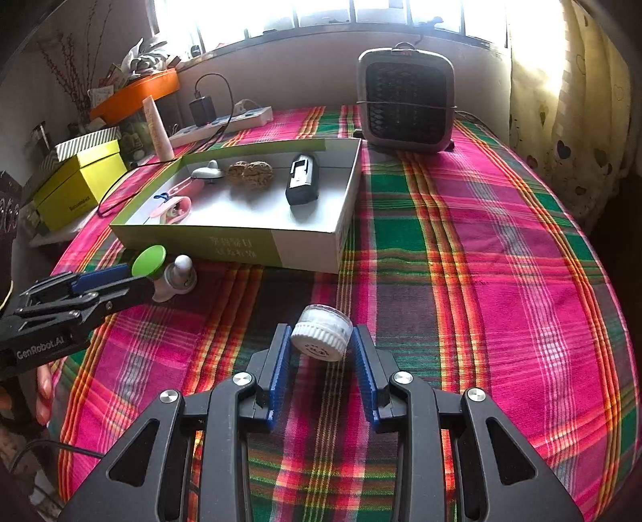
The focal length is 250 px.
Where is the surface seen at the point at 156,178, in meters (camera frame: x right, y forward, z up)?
(-0.200, 0.242, 0.112)

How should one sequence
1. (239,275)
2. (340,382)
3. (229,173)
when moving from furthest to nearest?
1. (229,173)
2. (239,275)
3. (340,382)

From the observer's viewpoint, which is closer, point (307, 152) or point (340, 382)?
point (340, 382)

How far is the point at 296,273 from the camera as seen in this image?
163 mm

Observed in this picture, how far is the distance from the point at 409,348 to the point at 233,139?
0.435 m

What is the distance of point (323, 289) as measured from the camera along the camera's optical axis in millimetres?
153

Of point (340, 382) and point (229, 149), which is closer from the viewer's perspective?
point (340, 382)

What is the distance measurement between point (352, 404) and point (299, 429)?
0.029 m

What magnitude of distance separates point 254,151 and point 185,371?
0.235 meters

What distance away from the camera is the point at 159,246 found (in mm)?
158

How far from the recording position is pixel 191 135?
0.437m

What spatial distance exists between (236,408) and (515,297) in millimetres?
171

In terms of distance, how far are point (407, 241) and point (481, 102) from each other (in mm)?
589

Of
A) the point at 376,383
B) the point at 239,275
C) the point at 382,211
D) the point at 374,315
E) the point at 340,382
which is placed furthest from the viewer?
the point at 382,211

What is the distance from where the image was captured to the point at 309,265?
0.520 feet

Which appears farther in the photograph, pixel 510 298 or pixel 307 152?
pixel 307 152

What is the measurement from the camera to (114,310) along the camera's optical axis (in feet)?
0.367

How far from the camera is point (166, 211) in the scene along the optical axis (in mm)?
207

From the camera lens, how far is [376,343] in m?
0.126

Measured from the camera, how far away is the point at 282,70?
0.469 meters

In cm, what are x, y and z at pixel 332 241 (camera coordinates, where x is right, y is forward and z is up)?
(0.7, 13.7, 1.5)

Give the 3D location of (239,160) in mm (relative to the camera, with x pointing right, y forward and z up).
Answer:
(-95, 266, 131)

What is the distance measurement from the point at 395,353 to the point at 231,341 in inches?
3.69
